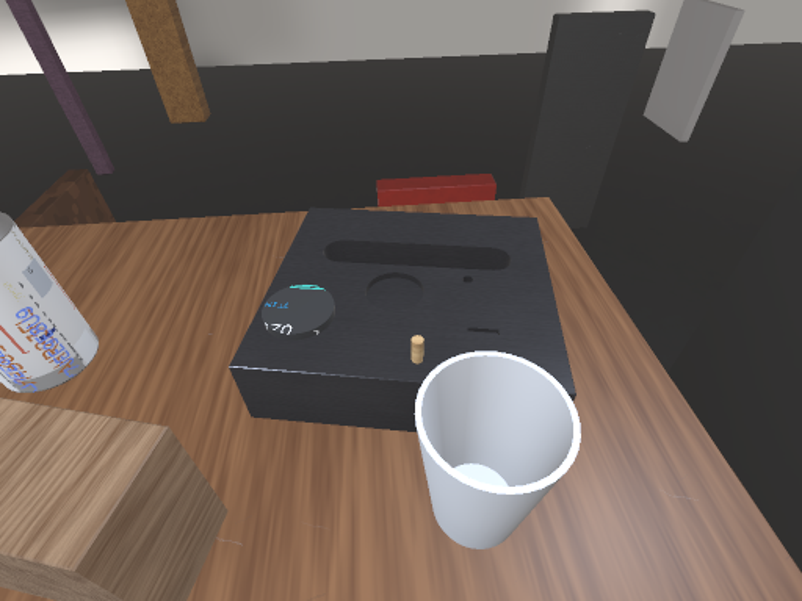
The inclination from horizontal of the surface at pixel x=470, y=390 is 83°.
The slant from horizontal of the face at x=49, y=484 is 0°.
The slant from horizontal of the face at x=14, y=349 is 90°.
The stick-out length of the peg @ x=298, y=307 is 0.6 cm.
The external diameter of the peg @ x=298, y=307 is 4.9 cm.
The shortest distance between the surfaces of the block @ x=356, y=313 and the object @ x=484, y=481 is 1.1 cm.
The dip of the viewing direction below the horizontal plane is 43°.
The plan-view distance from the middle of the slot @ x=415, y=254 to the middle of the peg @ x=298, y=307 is 10.6 cm.
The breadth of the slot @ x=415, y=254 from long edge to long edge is 3.0 cm.
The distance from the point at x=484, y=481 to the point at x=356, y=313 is 13.5 cm.
